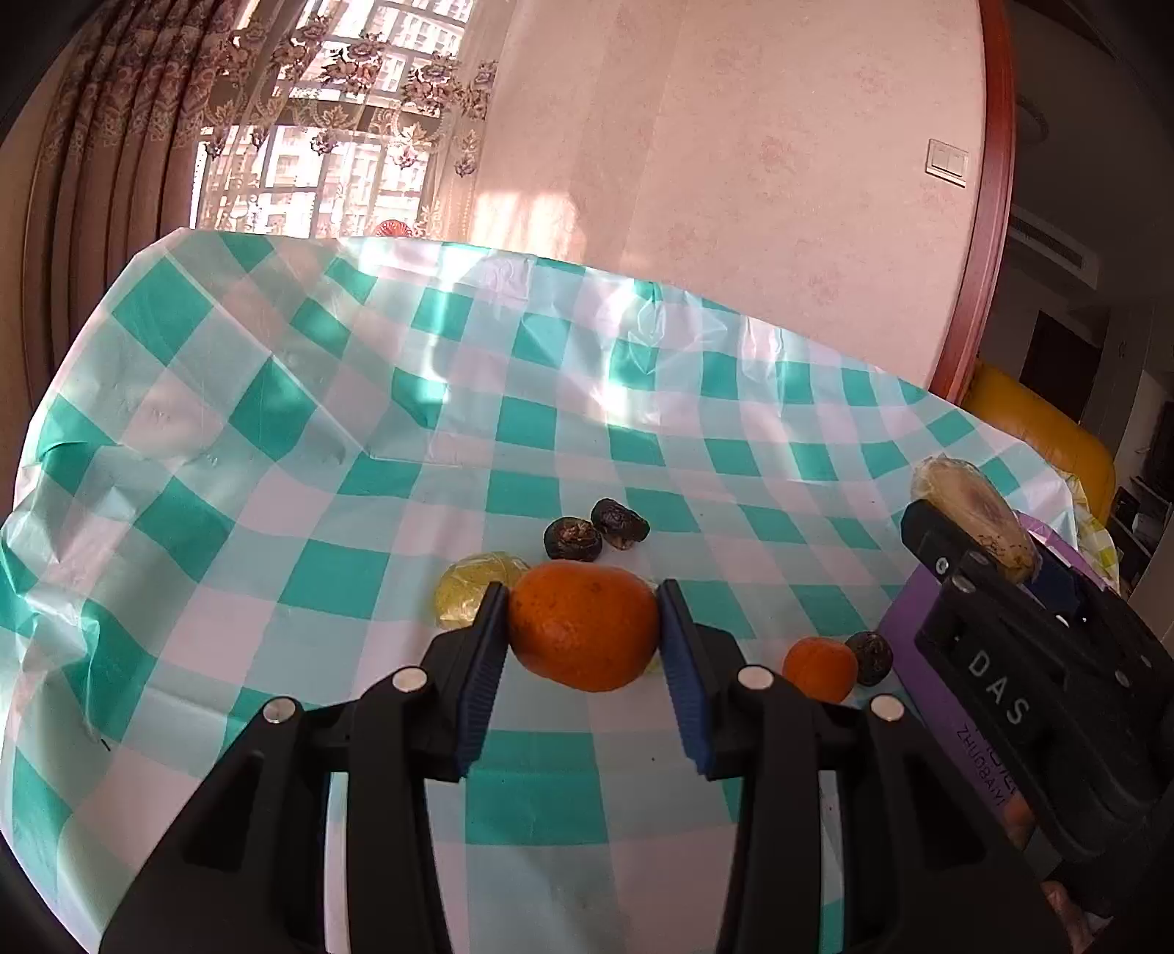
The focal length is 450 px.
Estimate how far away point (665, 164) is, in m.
0.89
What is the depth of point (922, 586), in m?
0.24
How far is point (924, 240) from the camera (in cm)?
58.3
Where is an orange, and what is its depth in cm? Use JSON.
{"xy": [585, 627], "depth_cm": 9.9}
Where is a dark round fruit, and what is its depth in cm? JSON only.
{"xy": [569, 538], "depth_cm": 28.3}
